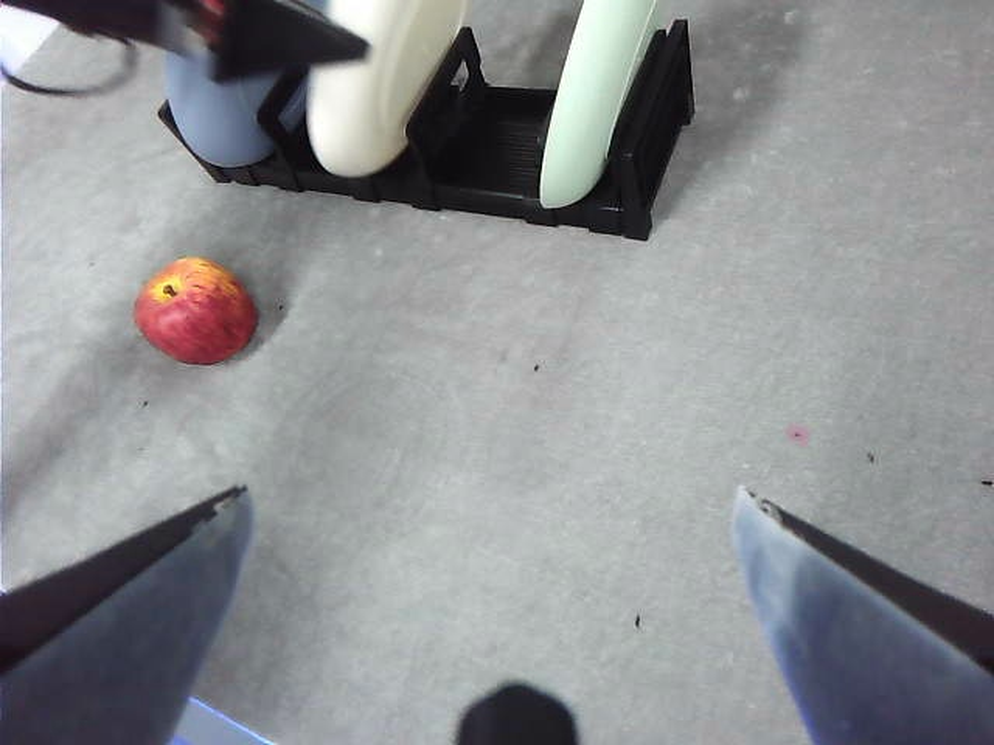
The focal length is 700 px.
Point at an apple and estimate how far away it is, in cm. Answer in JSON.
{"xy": [196, 311], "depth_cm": 47.4}
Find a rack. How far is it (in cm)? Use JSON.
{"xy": [497, 140], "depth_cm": 54.4}
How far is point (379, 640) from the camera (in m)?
0.393
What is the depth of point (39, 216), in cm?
67.2
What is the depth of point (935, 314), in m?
0.393
